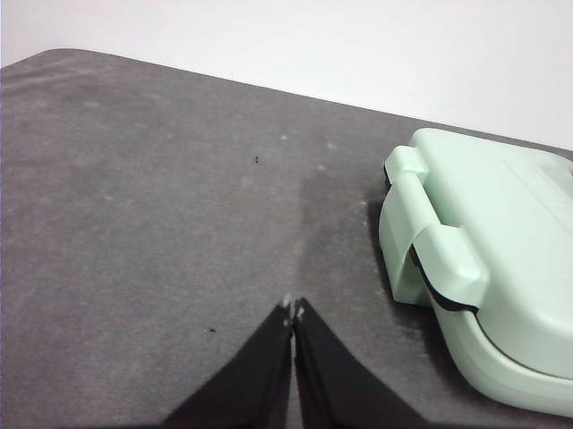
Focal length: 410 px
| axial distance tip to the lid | 7.0 inches |
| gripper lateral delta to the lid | right 6.0 inches |
